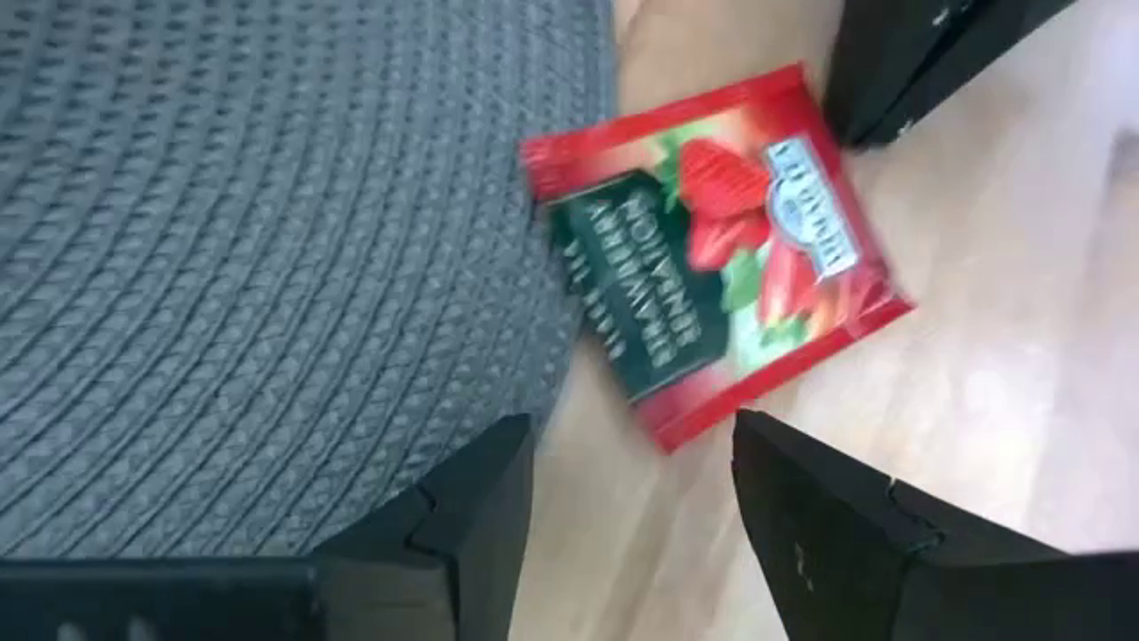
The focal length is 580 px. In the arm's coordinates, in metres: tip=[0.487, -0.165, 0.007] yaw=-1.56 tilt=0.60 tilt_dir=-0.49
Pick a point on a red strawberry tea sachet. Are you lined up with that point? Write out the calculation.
Red strawberry tea sachet: pixel (730, 273)
Going straight down, the gripper lands at: (622, 426)
Error right in the picture ≈ 0.022 m
Error up in the picture ≈ 0.032 m
Picture right, in the arm's axes = (cos(yaw), sin(yaw)) = (cos(-1.56), sin(-1.56)) = (0.011, -1.000)
Picture up, in the arm's axes = (-sin(yaw), cos(yaw)) = (1.000, 0.011)
Move = error right × picture right + error up × picture up = 0.022 × (0.011, -1.000) + 0.032 × (1.000, 0.011) = (0.032, -0.022) m
Goal = tip + move = (0.487, -0.165) + (0.032, -0.022) = (0.519, -0.187) m
Distance to move = √(0.032² + (-0.022)²) = 0.039 m
Lined up (within 0.02 m)? 0.039 ≥ 0.02, so no
